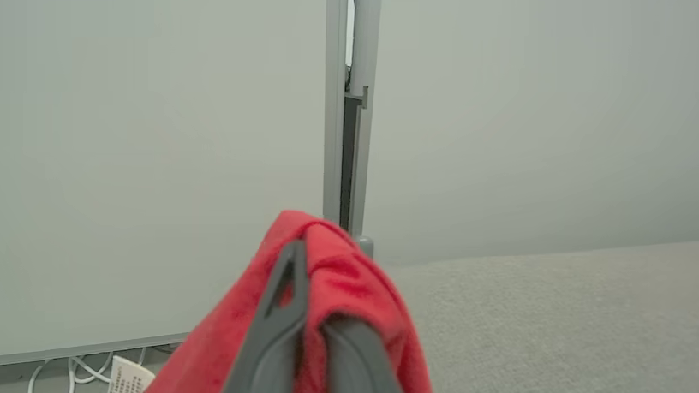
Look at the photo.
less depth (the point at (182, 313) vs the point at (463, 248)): The point at (182, 313)
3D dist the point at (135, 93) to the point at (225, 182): 17.9 cm
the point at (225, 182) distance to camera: 65.5 cm
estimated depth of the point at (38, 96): 53.6 cm
